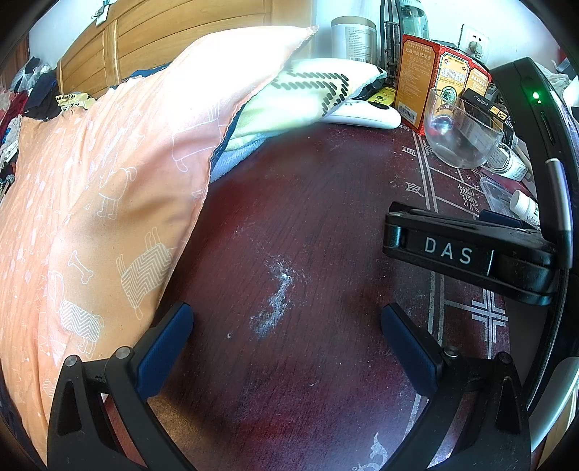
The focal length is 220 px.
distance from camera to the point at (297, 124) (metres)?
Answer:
0.184m
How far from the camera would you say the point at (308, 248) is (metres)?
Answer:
0.133m
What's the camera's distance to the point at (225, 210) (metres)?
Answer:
0.152m
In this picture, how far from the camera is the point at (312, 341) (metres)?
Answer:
0.103m
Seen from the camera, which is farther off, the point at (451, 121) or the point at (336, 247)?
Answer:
the point at (451, 121)
